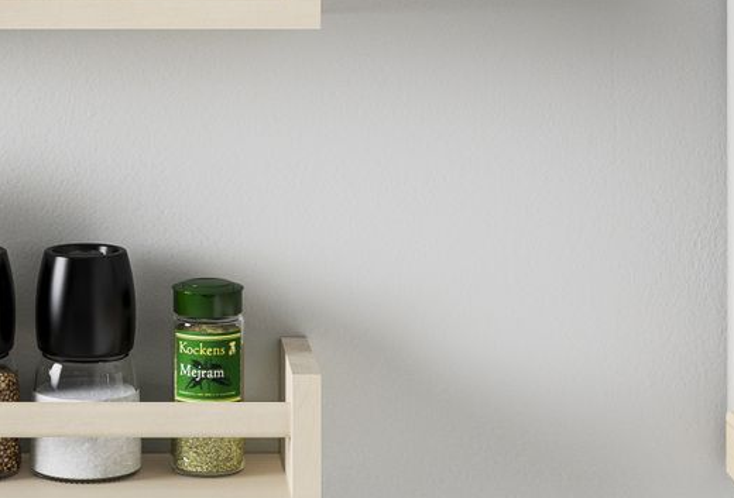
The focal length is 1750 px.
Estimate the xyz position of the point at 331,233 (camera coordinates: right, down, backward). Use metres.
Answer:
(-0.03, -0.01, -1.57)

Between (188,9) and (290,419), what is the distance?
34cm

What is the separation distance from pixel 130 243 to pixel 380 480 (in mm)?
312

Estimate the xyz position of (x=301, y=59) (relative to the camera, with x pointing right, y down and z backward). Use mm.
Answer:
(-58, -168, -1554)

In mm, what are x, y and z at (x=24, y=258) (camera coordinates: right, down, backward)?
(-306, 9, -1555)

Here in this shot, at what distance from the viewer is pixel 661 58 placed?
5.16 feet

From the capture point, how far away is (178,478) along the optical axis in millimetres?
1464

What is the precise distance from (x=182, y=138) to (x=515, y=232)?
31 cm

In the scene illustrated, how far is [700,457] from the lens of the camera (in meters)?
1.61

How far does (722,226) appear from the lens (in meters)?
1.59

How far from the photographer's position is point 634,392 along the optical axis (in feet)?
5.25

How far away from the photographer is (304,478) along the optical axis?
140 centimetres

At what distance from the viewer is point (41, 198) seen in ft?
5.09

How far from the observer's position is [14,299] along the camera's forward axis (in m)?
1.50

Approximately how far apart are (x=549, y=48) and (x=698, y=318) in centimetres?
28

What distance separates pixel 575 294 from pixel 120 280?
42 cm

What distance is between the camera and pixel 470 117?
1.56 metres

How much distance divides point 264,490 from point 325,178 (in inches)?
11.7
